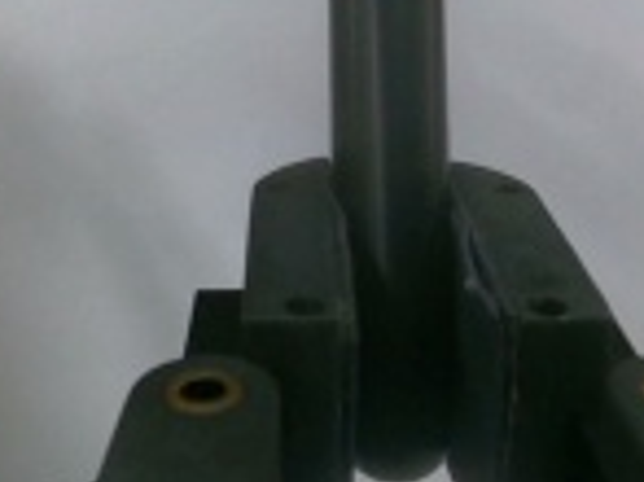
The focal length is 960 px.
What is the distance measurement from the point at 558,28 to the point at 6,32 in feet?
0.64

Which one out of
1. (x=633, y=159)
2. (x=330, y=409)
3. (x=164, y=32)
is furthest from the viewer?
(x=164, y=32)

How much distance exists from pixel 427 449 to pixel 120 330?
15.2 centimetres

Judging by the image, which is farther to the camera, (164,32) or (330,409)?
(164,32)

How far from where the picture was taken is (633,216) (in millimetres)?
238

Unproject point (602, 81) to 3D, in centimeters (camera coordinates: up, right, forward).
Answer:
(4.7, 8.3, 28.0)

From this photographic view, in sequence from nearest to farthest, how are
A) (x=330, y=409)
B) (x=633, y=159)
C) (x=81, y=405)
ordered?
1. (x=330, y=409)
2. (x=81, y=405)
3. (x=633, y=159)

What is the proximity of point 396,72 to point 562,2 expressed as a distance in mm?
250

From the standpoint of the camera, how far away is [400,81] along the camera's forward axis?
8.2 cm

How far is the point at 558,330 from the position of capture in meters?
0.07

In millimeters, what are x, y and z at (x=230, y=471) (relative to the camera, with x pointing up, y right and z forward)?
(-15, -6, 62)

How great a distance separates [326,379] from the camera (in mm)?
73

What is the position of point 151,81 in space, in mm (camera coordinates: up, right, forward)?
(52, -56, 306)

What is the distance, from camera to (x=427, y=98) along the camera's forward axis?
3.27 inches

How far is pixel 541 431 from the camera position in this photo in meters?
0.07

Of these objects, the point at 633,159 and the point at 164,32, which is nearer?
the point at 633,159

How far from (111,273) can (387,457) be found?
16.7 centimetres

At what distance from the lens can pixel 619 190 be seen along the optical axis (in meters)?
0.25

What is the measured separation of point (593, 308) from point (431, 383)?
2.0 cm

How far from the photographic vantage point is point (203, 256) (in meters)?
0.24

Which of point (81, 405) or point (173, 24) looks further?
point (173, 24)

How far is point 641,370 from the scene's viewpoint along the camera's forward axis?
0.233 feet

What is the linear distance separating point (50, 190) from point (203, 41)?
0.266ft
